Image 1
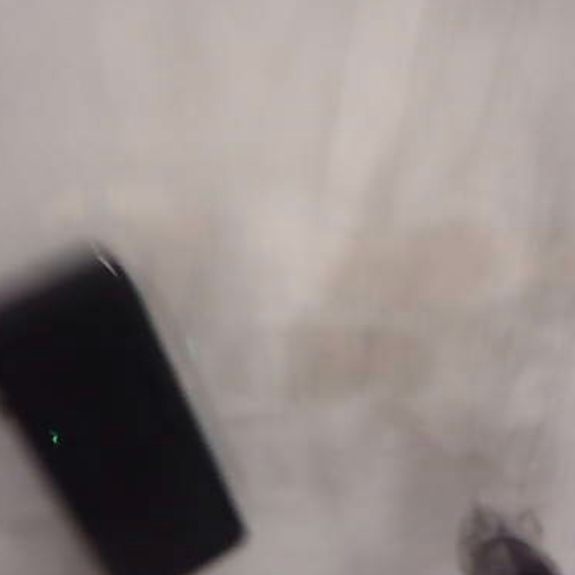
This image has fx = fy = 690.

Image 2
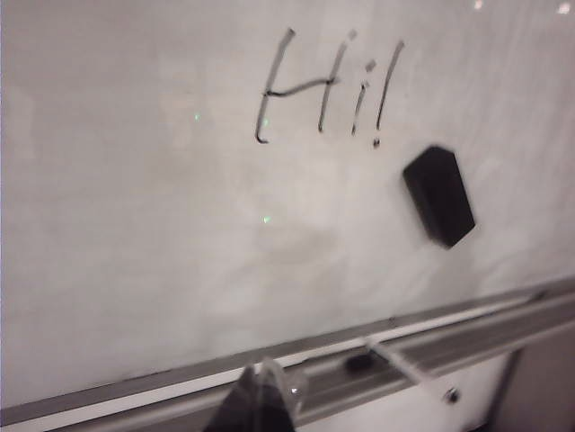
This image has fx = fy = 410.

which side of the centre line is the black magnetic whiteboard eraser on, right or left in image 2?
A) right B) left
A
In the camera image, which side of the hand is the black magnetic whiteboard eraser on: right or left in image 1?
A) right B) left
B
